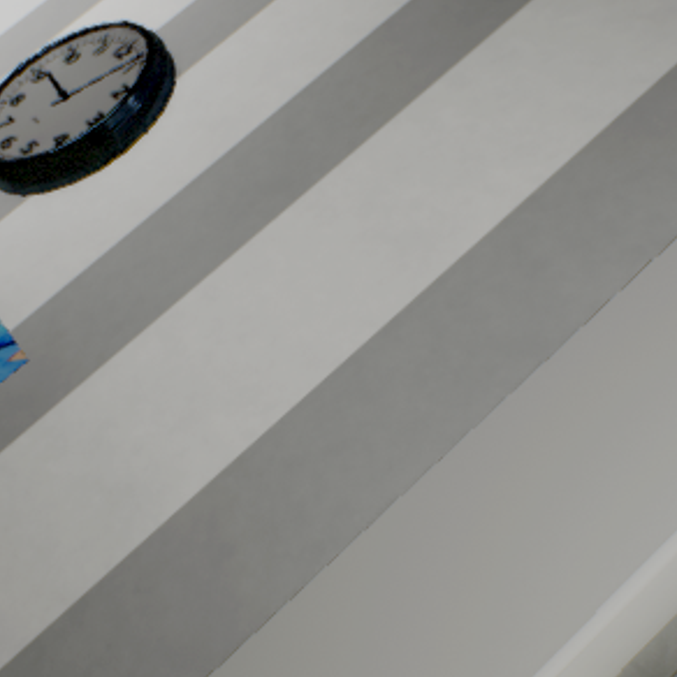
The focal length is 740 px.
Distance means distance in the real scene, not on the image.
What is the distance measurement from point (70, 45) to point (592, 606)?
6.61ft

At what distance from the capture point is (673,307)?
107 cm

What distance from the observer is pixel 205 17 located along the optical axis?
2101 millimetres

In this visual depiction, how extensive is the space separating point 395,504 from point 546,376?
280 mm

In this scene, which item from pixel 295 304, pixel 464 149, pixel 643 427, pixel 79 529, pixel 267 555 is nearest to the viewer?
pixel 643 427

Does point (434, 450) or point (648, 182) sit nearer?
point (434, 450)

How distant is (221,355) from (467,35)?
0.89 metres

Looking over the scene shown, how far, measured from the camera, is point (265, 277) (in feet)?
4.63

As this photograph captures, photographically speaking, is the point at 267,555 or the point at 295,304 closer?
the point at 267,555

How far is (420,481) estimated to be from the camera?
1.02 m

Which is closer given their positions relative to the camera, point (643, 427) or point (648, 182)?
point (643, 427)

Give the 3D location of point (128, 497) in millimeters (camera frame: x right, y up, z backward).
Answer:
(-351, -268, -1200)

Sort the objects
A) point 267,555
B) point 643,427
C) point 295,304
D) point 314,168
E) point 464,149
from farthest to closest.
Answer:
point 314,168, point 464,149, point 295,304, point 267,555, point 643,427

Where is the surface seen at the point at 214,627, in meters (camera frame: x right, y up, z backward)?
(-0.18, -0.41, -1.02)

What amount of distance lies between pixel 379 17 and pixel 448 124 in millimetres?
468

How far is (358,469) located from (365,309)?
1.01 ft

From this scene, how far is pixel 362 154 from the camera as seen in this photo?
5.03ft

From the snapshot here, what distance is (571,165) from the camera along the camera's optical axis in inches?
52.5

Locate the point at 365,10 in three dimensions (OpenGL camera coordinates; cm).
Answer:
(6, 77, -185)

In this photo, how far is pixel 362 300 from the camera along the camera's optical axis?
51.2 inches

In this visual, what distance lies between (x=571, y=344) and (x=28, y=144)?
1462mm

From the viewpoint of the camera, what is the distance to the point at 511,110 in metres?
1.47

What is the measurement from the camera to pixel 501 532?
37.3 inches
